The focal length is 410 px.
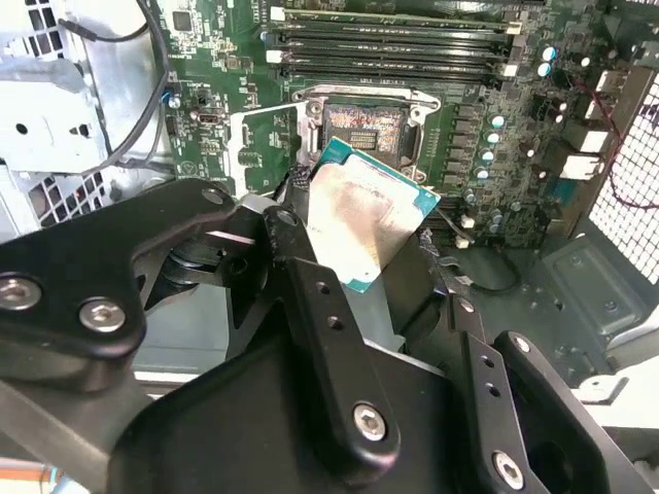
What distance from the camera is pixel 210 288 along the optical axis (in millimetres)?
299

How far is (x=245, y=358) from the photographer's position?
0.07m

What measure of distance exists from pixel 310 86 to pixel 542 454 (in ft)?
0.82

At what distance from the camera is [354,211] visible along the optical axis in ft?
0.47

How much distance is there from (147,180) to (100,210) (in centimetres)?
28.6

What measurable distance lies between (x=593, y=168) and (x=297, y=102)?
0.685 ft

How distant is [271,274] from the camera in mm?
97

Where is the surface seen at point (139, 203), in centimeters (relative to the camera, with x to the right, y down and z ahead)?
(-4.0, -0.9, 8.7)

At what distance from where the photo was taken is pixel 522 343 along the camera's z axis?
11.0 cm

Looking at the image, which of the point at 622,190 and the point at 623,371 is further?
the point at 622,190

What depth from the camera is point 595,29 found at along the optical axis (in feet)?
0.83

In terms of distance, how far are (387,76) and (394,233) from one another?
0.16 m

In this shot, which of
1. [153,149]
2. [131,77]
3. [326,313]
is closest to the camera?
[326,313]

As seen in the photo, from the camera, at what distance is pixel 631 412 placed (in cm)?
24.1

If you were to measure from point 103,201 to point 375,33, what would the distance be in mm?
246

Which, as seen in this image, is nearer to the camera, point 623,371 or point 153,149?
point 623,371

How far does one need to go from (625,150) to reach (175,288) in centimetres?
28.4

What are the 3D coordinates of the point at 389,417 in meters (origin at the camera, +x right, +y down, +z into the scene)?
(0.010, 0.027, 0.064)

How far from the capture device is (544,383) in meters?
0.10

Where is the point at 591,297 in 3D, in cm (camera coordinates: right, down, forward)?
(16.7, 3.3, 25.5)

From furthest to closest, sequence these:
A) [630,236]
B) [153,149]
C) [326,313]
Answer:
[153,149] → [630,236] → [326,313]

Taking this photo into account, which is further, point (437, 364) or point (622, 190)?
point (622, 190)

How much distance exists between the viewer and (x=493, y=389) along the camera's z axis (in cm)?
8.5
